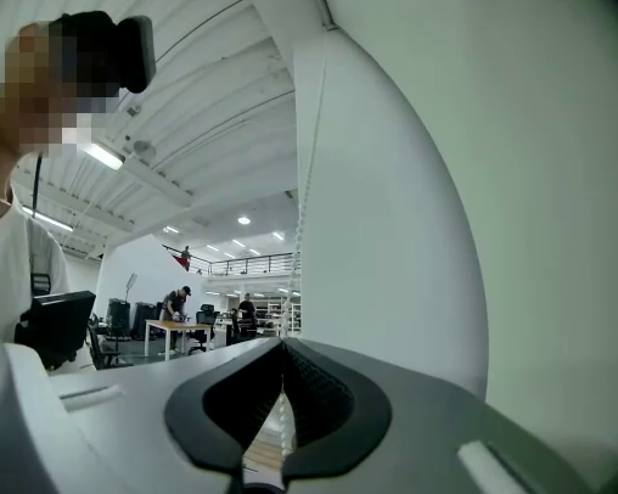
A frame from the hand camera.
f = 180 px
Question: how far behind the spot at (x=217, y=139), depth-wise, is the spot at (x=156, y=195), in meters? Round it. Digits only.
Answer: 0.5

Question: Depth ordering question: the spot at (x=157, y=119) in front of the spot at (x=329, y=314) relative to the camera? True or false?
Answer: false

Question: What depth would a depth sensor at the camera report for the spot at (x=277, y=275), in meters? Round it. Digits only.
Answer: 4.1

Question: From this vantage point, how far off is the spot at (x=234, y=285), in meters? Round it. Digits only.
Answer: 4.0

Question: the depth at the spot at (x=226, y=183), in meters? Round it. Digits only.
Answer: 1.9

